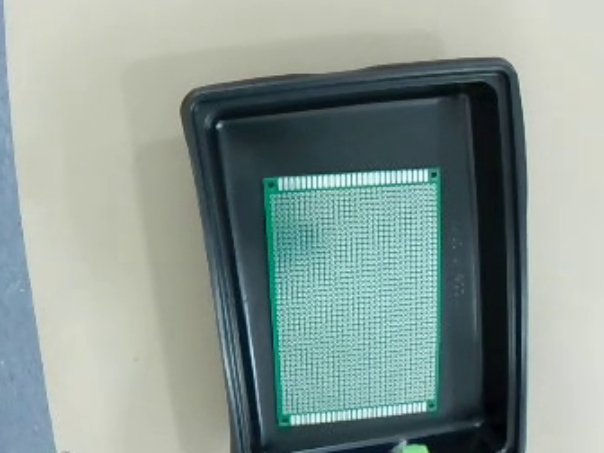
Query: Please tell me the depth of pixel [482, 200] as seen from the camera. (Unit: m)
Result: 0.287 meters
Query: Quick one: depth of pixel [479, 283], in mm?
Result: 299 millimeters
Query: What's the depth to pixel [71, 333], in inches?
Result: 11.2 inches
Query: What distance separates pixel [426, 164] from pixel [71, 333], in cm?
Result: 18.0 centimeters
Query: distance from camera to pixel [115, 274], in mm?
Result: 281 millimeters
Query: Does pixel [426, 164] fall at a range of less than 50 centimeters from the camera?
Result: yes
